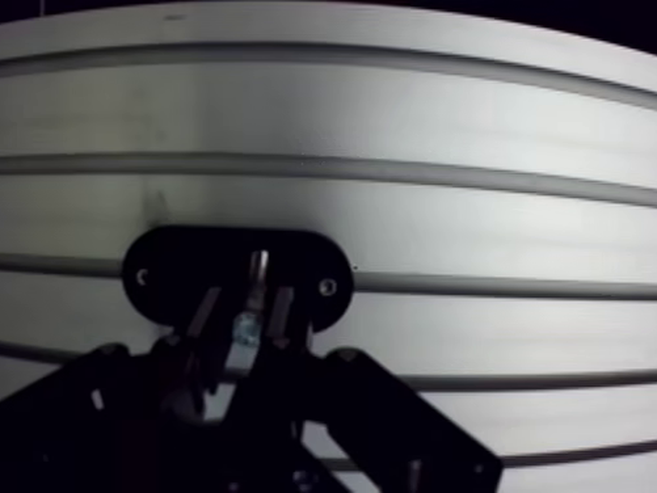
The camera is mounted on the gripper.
Would the point at column 270, row 36 be more than 6 in from the camera in this shot?
Answer:
yes
The point at column 249, row 272 or the point at column 450, row 323: which one is farther away from the camera? Reply in plain English.
Answer:
Ranking the point at column 249, row 272 and the point at column 450, row 323 by depth, the farther comes out as the point at column 450, row 323.
Could you estimate how far the point at column 54, row 154 is from the camera? Reply in plain English.
Answer:
The distance between the lens and the point at column 54, row 154 is 8.4 in.
What distance is there between the point at column 592, row 320 and the point at column 450, row 323? Reply in plain English.
Answer:
The real-world distance between the point at column 592, row 320 and the point at column 450, row 323 is approximately 3.0 in.
camera to the point at column 165, row 34 distance pls
Reply in plain English.
Answer:
Looking through the camera, the point at column 165, row 34 is about 8.0 in away.
Quick one: depth of the point at column 592, row 320? Reply in plain English.
Answer:
The photo places the point at column 592, row 320 at a depth of 9.0 in.
distance camera the point at column 28, row 64
Reply in plain English.
Answer:
Relative to the camera, the point at column 28, row 64 sits at a depth of 8.2 in.
